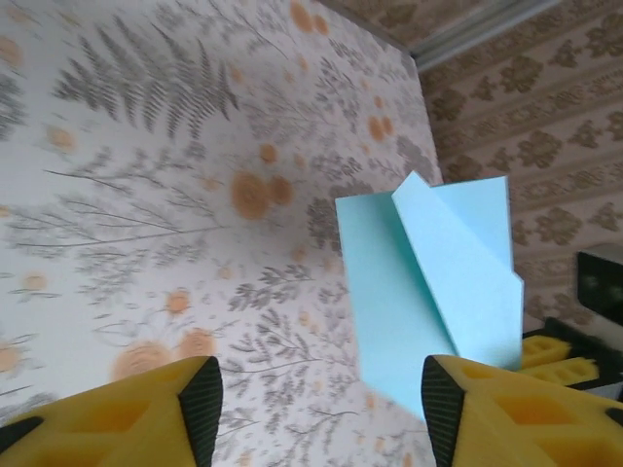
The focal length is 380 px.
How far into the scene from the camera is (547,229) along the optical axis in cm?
67.1

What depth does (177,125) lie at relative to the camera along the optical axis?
0.310m

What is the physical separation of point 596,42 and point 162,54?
67.1cm

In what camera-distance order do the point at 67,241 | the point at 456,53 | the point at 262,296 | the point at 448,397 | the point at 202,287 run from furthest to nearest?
the point at 456,53 > the point at 262,296 > the point at 202,287 > the point at 67,241 > the point at 448,397

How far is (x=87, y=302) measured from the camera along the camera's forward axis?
236 mm

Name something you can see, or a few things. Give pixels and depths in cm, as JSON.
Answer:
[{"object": "paper", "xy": [428, 282], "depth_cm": 19.4}]

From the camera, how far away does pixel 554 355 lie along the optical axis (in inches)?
8.97

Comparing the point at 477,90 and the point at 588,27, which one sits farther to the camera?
the point at 477,90

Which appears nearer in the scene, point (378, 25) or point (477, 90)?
point (378, 25)

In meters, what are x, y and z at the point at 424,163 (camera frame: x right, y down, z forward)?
(0.196, -0.125, 0.675)

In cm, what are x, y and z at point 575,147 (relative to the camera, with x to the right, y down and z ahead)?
(44.1, -14.7, 63.4)

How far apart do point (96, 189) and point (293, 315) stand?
20.1 cm

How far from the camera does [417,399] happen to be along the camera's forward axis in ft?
0.683

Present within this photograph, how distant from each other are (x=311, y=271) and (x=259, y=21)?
0.911ft

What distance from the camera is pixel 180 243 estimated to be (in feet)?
0.958

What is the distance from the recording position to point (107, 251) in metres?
0.251

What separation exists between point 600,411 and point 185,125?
32.1 cm

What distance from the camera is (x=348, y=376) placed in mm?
410
